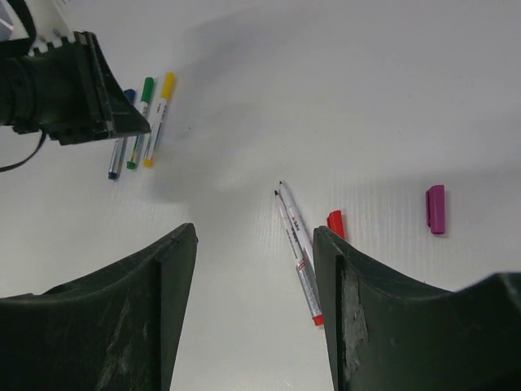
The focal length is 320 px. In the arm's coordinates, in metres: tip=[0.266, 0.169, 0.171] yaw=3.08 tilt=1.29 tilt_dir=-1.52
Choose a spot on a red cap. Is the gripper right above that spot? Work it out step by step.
Red cap: pixel (335, 215)
Going straight down, the gripper lands at: (328, 275)
Offset right in the image ≈ 0.013 m
Offset up in the image ≈ 0.053 m
Image right, in the arm's axes = (cos(yaw), sin(yaw)) = (cos(3.08), sin(3.08)) = (-0.998, 0.062)
Image up, in the arm's axes = (-sin(yaw), cos(yaw)) = (-0.062, -0.998)
Move = offset right × image right + offset up × image up = 0.013 × (-0.998, 0.062) + 0.053 × (-0.062, -0.998) = (-0.016, -0.052) m
Target = tip + move = (0.266, 0.169) + (-0.016, -0.052) = (0.250, 0.117) m
Length of the move = √((-0.016)² + (-0.052)²) = 0.054 m
Lined up (within 0.02 m)? 0.054 ≥ 0.02, so no
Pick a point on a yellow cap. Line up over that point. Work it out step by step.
Yellow cap: pixel (171, 77)
Going straight down, the gripper lands at: (328, 275)
Offset right in the image ≈ -0.196 m
Offset up in the image ≈ 0.276 m
Image right, in the arm's axes = (cos(yaw), sin(yaw)) = (cos(3.08), sin(3.08)) = (-0.998, 0.062)
Image up, in the arm's axes = (-sin(yaw), cos(yaw)) = (-0.062, -0.998)
Move = offset right × image right + offset up × image up = -0.196 × (-0.998, 0.062) + 0.276 × (-0.062, -0.998) = (0.178, -0.288) m
Target = tip + move = (0.266, 0.169) + (0.178, -0.288) = (0.444, -0.119) m
Length of the move = √(0.178² + (-0.288)²) = 0.339 m
Already lined up (within 0.02 m)? 0.339 ≥ 0.02, so no
